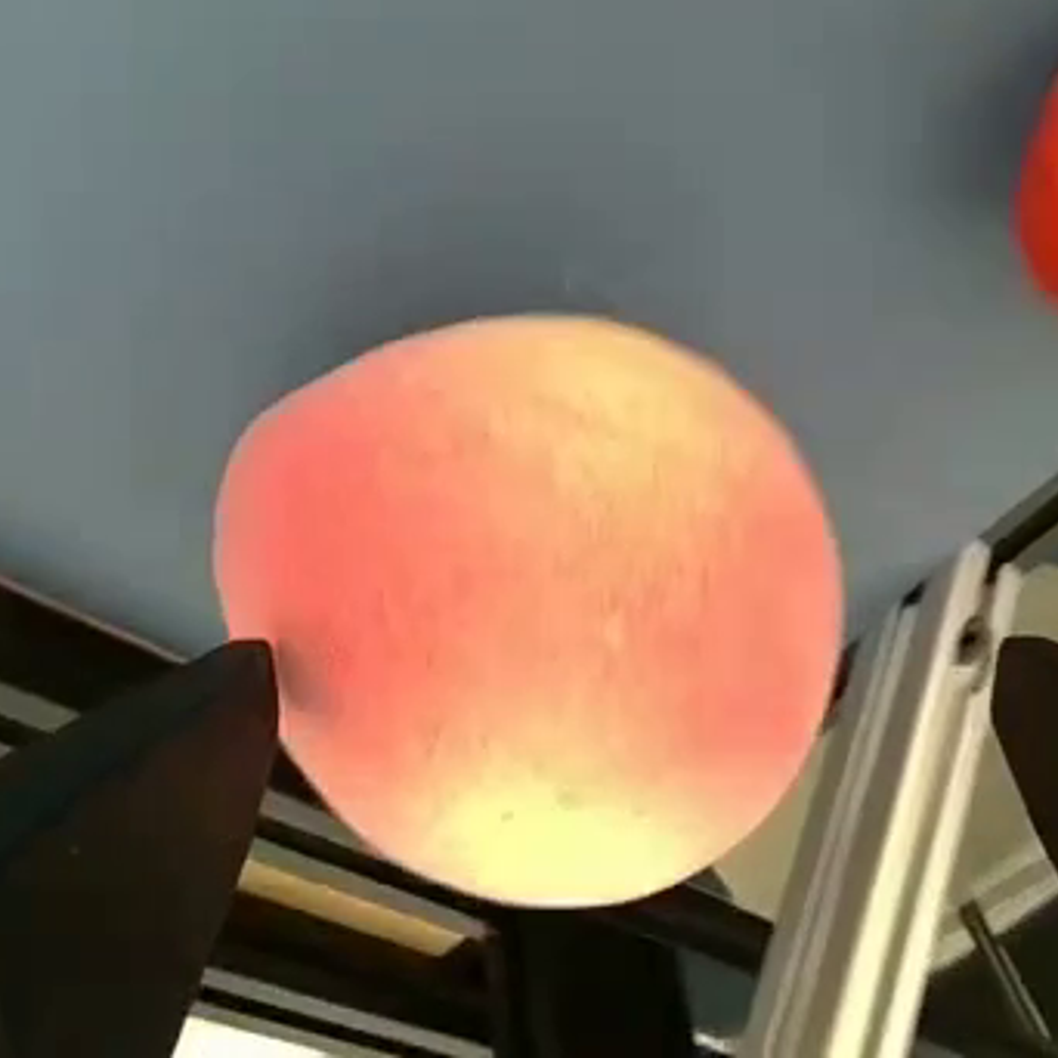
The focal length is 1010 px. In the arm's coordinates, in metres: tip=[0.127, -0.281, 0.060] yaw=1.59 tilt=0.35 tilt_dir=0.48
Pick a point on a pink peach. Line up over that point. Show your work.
Pink peach: pixel (527, 607)
Spot straight below the gripper: (626, 685)
Gap right in the image ~ -0.011 m
Gap up in the image ~ 0.009 m
Image right, in the arm's axes = (cos(yaw), sin(yaw)) = (cos(1.59), sin(1.59)) = (-0.019, 1.000)
Image up, in the arm's axes = (-sin(yaw), cos(yaw)) = (-1.000, -0.019)
Move = gap right * image right + gap up * image up = -0.011 * (-0.019, 1.000) + 0.009 * (-1.000, -0.019) = (-0.009, -0.011) m
Goal = tip + move = (0.127, -0.281) + (-0.009, -0.011) = (0.118, -0.292) m
Distance to move = sqrt((-0.009)**2 + (-0.011)**2) = 0.014 m
Already lined up (within 0.02 m)? 0.014 < 0.02, so yes
